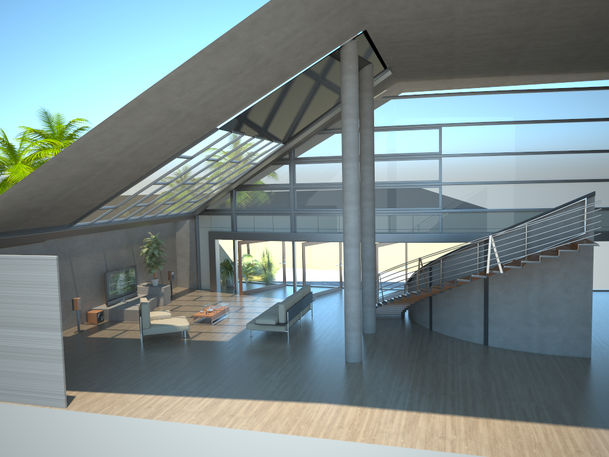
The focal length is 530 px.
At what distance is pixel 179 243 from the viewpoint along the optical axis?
20.7m

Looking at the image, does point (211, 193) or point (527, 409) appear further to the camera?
point (211, 193)

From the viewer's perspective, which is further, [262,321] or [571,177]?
[571,177]

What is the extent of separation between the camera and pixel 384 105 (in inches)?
677

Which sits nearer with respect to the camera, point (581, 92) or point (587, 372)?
point (587, 372)

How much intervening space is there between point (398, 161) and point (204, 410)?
10745 mm

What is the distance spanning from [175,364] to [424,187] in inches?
381

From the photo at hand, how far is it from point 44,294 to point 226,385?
378 cm

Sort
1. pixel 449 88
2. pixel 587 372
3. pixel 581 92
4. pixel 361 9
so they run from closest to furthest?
pixel 361 9
pixel 587 372
pixel 581 92
pixel 449 88

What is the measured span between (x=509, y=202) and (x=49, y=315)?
44.3 ft

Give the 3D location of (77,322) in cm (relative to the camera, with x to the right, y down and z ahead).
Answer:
(-625, 259, 1452)

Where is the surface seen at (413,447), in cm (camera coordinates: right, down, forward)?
(162, 324, 781)

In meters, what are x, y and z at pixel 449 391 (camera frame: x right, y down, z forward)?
(2.72, 3.05, 9.87)

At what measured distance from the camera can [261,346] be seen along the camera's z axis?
13.0 meters

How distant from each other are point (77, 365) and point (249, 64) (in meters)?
7.62

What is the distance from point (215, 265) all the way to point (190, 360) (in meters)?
7.88

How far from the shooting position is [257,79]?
10487mm

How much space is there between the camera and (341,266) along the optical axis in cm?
1960

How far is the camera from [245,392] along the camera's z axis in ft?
33.0

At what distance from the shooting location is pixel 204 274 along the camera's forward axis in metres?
20.3

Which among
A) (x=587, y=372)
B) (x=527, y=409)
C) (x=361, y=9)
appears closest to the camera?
(x=527, y=409)

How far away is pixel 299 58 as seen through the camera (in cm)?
1060

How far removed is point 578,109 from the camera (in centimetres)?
1634
